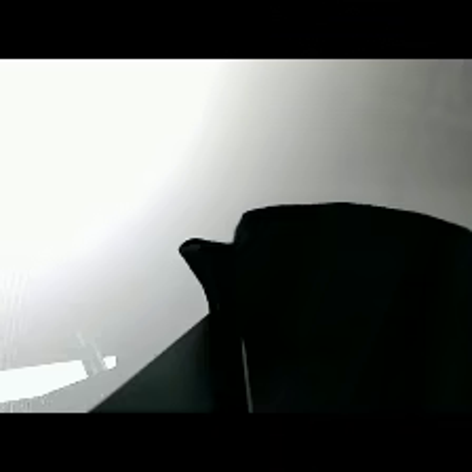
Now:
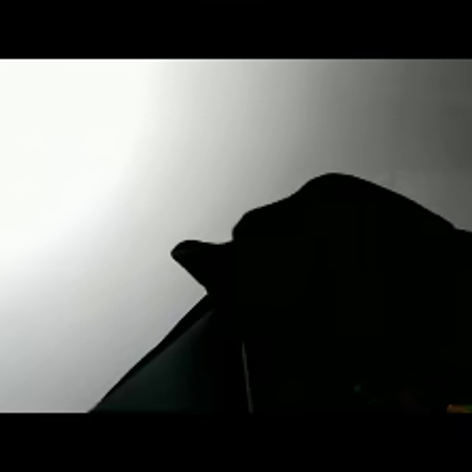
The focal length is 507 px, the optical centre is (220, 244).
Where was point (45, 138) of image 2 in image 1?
[141, 135]
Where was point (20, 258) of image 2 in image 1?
[81, 297]
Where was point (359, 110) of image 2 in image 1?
out of view
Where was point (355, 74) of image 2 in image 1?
out of view
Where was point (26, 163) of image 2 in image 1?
[111, 168]
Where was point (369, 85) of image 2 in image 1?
out of view
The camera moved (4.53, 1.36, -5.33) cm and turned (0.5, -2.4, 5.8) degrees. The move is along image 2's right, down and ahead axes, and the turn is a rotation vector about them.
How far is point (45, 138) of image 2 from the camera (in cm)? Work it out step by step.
Same point in image 1: (141, 135)
Lens distortion: small
With the camera's turn undone = (141, 135) rotated by (-0.5, 2.4, -5.8) degrees = (152, 148)
Shift in x = 152 - 45 = 107 px
Pixels from centre = 152 - 220 = -68 px
Depth = (focal length × move right - pixels from centre × move ahead) / shift = (507 × 4.53 - (-68) × (-5.33)) / 107 = (2296.71 - 362.44) / 107 = 1934.27 / 107 = 18.1 cm
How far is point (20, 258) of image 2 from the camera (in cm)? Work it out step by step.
Same point in image 1: (81, 297)
Lens distortion: small
With the camera's turn undone = (81, 297) rotated by (-0.5, 2.4, -5.8) degrees = (110, 313)
Shift in x = 110 - 20 = 90 px
Pixels from centre = 110 - 220 = -110 px
Depth = (focal length × move right - pixels from centre × move ahead) / shift = (507 × 4.53 - (-110) × (-5.33)) / 90 = (2296.71 - 586.3) / 90 = 1710.41 / 90 = 19.0 cm
